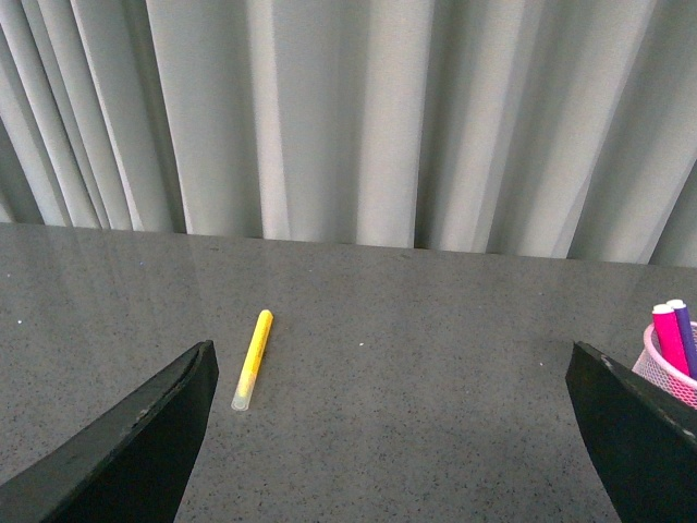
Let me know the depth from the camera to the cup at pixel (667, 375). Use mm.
~341mm
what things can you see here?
a yellow marker, a pink mesh cup with markers, a grey surface, a curtain, gripper fingers
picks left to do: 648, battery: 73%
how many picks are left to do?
648 picks
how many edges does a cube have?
12 edges
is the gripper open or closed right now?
it's open, with a wide gap between the fingers.
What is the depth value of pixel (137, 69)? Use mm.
~567mm
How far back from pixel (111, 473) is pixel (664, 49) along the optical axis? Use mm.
~486mm
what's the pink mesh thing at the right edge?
it's a mesh cup holding a couple of markers.
